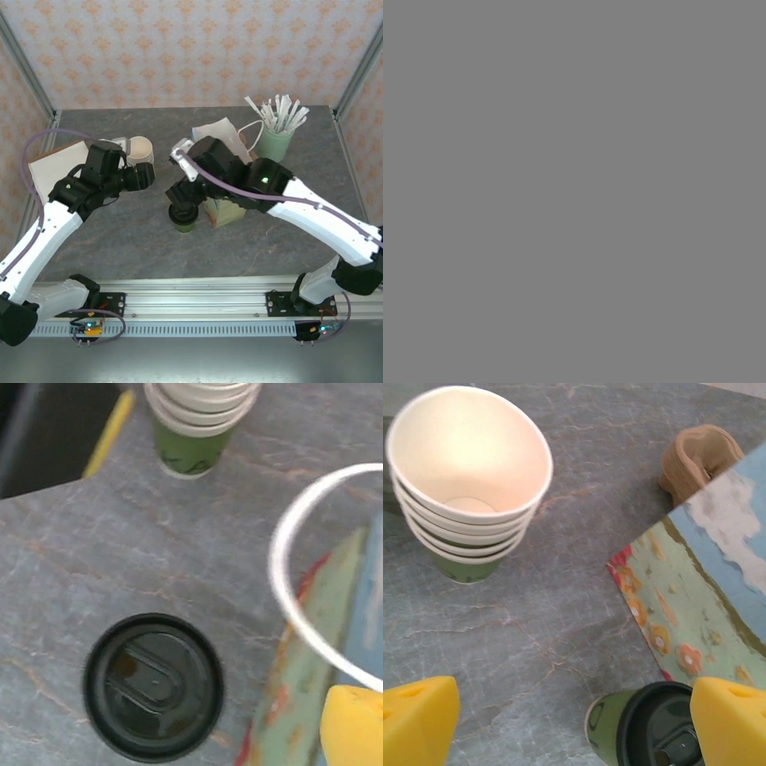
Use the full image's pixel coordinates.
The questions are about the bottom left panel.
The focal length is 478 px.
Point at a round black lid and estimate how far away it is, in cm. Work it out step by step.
Position in the image: (153, 687)
Edge pixels: (153, 614), (153, 761)
Size in pixels = 761 - 614 = 147 px
Physical size ≈ 8.6 cm
Depth = focal length × physical size / size in pixels = 478 × 8.6 / 147 = 28.0 cm
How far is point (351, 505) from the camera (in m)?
0.461
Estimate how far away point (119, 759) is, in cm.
37.6
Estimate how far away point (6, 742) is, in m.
0.380
